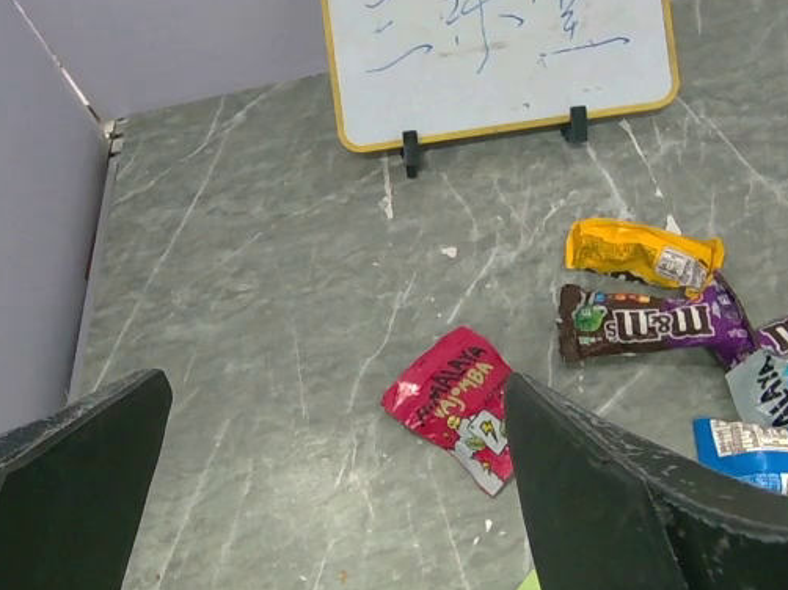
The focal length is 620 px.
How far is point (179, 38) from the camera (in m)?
0.636
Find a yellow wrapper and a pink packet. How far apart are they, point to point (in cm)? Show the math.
Yellow wrapper: pixel (647, 254), depth ≈ 44.5 cm
Pink packet: pixel (448, 396), depth ≈ 43.6 cm
Offset across the image ≈ 17.8 cm
Depth offset = 44.5 − 43.6 = 0.9 cm
Distance = √(offset across the image² + depth offset²) = √(17.8² + 0.9²) = 17.8 cm
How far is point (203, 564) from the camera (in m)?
0.418
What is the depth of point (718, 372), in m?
0.423
